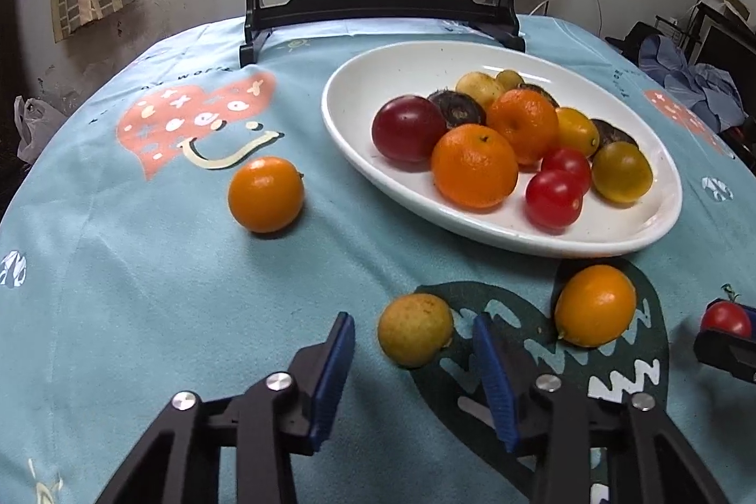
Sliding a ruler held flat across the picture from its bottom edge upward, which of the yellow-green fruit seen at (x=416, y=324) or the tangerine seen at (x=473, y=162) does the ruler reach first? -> the yellow-green fruit
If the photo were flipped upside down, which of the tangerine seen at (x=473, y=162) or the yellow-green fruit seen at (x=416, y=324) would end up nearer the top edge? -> the yellow-green fruit
